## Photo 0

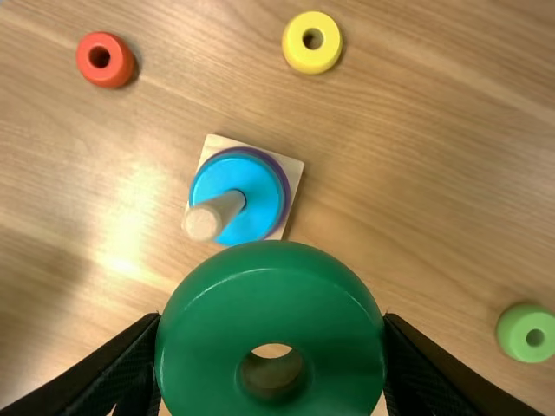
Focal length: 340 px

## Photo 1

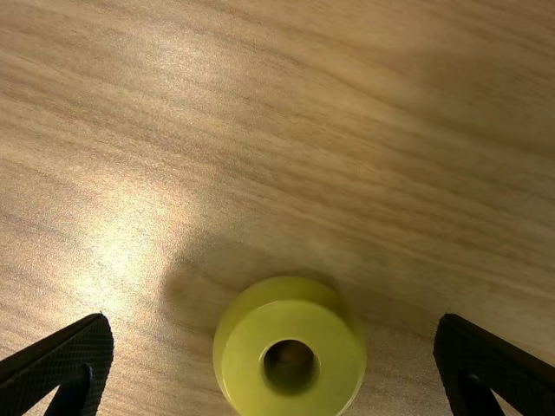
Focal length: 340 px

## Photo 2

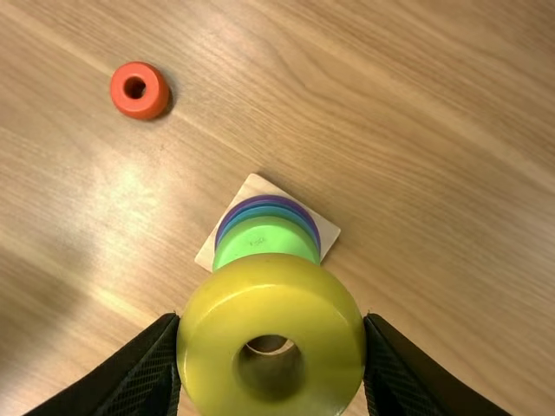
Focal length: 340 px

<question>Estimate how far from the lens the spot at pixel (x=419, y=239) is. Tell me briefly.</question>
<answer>It's 0.283 meters away.</answer>
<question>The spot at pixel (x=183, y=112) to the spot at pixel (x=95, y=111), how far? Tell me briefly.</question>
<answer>That's roughly 0.071 meters.</answer>
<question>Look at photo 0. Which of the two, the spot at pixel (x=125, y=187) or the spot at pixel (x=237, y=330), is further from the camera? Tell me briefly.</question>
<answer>The spot at pixel (x=125, y=187) is more distant.</answer>
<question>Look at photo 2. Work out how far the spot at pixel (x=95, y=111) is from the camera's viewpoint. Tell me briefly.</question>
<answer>0.272 meters.</answer>
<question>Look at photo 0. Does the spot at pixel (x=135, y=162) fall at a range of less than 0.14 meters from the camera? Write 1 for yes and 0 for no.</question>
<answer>0</answer>
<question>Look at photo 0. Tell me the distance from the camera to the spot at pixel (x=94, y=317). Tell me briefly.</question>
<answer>Maybe 0.308 meters.</answer>
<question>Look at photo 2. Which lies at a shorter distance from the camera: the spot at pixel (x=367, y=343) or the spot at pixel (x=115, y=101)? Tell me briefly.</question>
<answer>The spot at pixel (x=367, y=343) is the nearer one.</answer>
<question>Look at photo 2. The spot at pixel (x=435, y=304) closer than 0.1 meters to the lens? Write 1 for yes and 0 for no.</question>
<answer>0</answer>
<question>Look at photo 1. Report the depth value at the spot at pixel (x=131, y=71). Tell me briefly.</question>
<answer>The depth is 0.112 meters.</answer>
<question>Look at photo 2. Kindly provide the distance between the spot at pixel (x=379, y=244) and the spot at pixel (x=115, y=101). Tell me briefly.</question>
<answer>Around 0.238 meters.</answer>
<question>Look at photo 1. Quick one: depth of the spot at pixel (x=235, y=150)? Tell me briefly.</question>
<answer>Close to 0.114 meters.</answer>
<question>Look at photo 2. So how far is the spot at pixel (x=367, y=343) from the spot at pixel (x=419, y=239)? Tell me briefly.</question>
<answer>It comes to 0.218 meters.</answer>
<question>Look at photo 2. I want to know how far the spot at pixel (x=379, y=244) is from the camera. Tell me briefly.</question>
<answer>About 0.283 meters.</answer>
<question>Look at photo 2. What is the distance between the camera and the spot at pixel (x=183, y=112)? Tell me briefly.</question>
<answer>Roughly 0.273 meters from the viewpoint.</answer>
